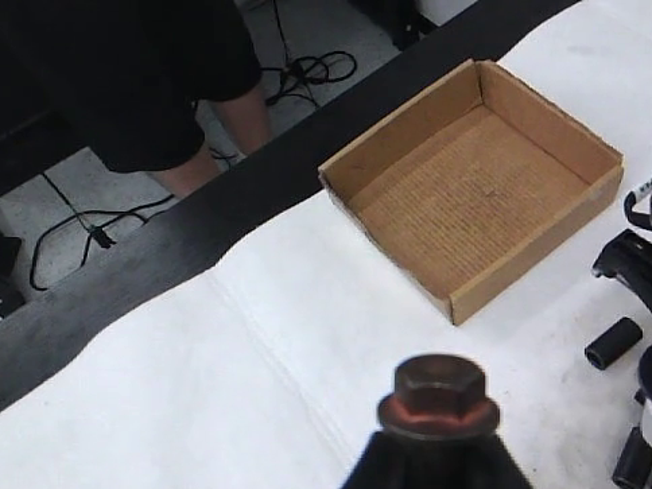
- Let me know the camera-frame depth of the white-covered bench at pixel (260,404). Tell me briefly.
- 44.0 centimetres, roughly.
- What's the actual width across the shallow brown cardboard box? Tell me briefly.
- Probably around 16.3 centimetres.
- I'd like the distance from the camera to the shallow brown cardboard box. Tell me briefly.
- 50.0 centimetres, roughly.
